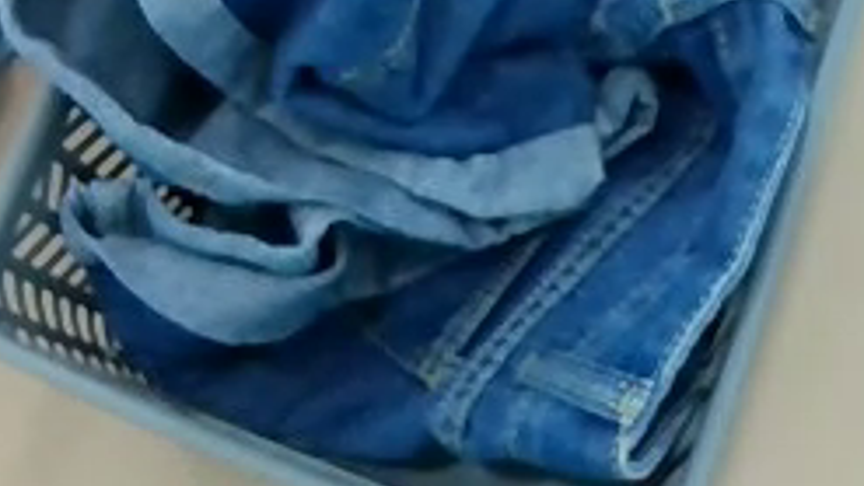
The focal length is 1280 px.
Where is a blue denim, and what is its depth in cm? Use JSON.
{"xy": [564, 89], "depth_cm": 42.5}
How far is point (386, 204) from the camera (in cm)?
38.7
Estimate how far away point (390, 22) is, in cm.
33.8
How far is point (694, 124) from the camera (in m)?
0.42
